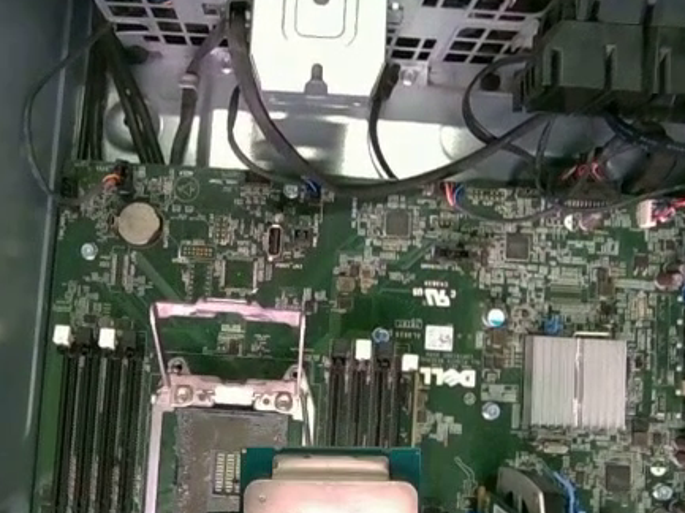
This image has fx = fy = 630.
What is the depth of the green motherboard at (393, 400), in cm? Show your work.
Real size ~ 30.0 cm
Opposite edges: (44, 380), (679, 417)
Size in the image = sqrt((679 - 44)**2 + (417 - 380)**2) = 636 px
Depth = focal length * real size / size in the image = 630 * 30.0 / 636 = 29.7 cm
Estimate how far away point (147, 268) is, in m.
0.30
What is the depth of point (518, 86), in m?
0.26
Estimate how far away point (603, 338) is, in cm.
29.6
